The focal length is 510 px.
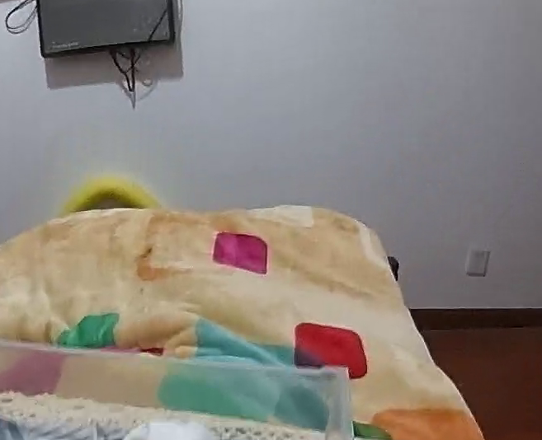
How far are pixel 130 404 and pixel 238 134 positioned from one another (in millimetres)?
1284

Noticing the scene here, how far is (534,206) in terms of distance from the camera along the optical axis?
5.749 feet

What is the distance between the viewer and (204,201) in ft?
5.283

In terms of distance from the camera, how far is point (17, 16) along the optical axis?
1.370 metres

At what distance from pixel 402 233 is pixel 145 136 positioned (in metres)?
0.896

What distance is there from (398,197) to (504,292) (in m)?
0.602

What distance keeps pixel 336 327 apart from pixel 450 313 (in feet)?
4.355

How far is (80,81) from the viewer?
145.8cm

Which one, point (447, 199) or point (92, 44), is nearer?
point (92, 44)

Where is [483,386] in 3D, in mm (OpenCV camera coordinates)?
(707, 481, 1487)

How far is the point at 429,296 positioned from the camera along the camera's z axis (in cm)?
179.9

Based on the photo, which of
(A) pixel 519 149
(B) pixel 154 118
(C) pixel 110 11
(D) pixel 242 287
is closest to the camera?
(D) pixel 242 287

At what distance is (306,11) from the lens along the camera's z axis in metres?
1.489

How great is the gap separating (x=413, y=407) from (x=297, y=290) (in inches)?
10.68

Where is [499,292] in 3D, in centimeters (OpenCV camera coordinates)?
(89.5, 22.8, 183.2)

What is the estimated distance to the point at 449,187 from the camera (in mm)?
1693

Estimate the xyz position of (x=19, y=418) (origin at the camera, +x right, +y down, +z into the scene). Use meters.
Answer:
(-0.185, 0.144, 0.324)

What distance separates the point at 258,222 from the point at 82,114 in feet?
2.900

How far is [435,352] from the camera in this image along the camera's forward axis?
1.664m

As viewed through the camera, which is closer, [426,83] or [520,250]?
[426,83]

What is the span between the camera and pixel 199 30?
1465 millimetres

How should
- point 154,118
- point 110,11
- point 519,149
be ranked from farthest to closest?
point 519,149 → point 154,118 → point 110,11

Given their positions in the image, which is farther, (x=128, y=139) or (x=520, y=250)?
(x=520, y=250)
